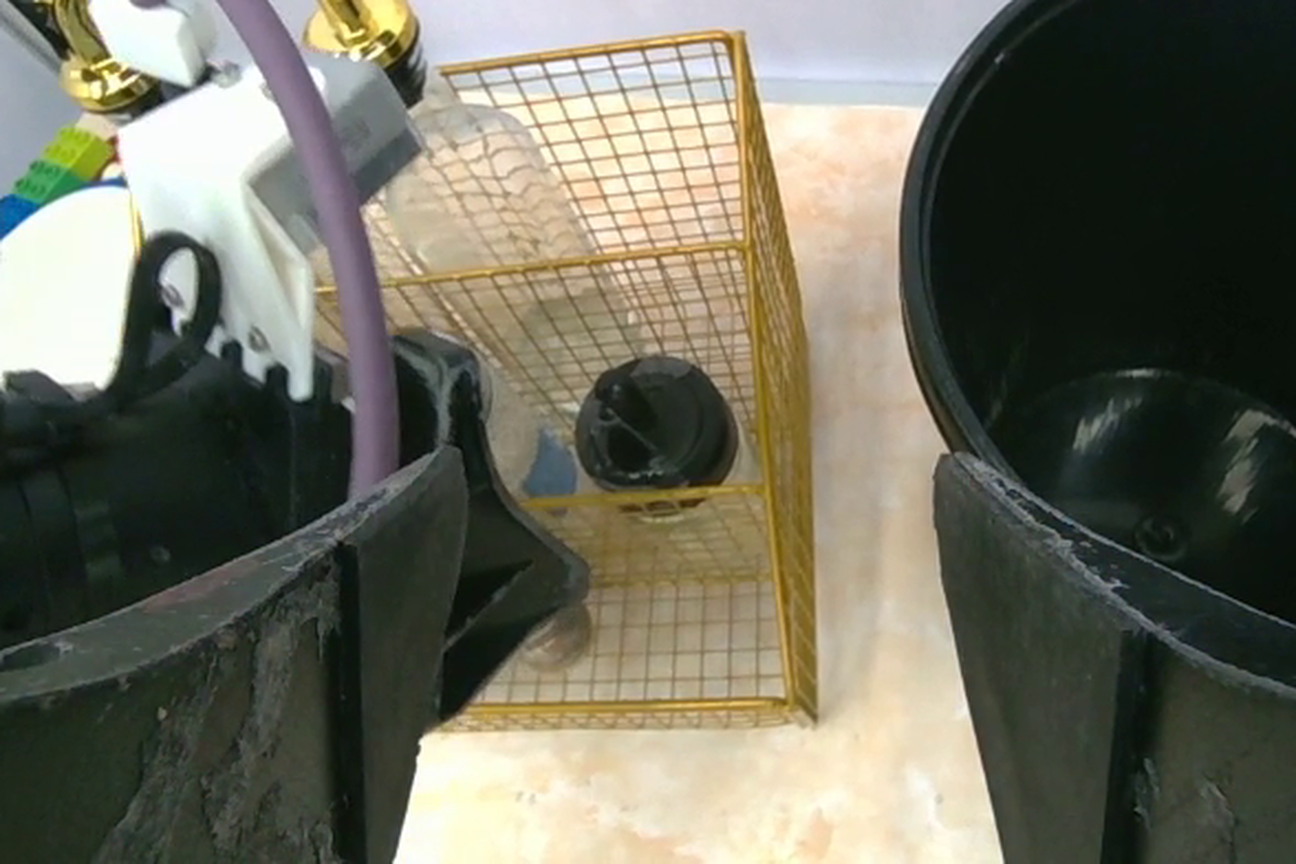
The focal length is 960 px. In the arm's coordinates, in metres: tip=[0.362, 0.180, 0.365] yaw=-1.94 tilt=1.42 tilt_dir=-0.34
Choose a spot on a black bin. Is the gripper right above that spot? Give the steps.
Black bin: pixel (1283, 181)
Where the gripper would land: (855, 773)
Gap right in the picture ≈ 0.190 m
Gap up in the picture ≈ 0.185 m
Picture right, in the arm's axes = (cos(yaw), sin(yaw)) = (cos(-1.94), sin(-1.94)) = (-0.361, -0.933)
Picture up, in the arm's axes = (-sin(yaw), cos(yaw)) = (0.933, -0.361)
Move = gap right × picture right + gap up × picture up = 0.190 × (-0.361, -0.933) + 0.185 × (0.933, -0.361) = (0.104, -0.244) m
New position = tip + move = (0.362, 0.180) + (0.104, -0.244) = (0.466, -0.064) m
Distance to move = √(0.104² + (-0.244)²) = 0.265 m
Lined up (within 0.02 m)? 0.265 ≥ 0.02, so no
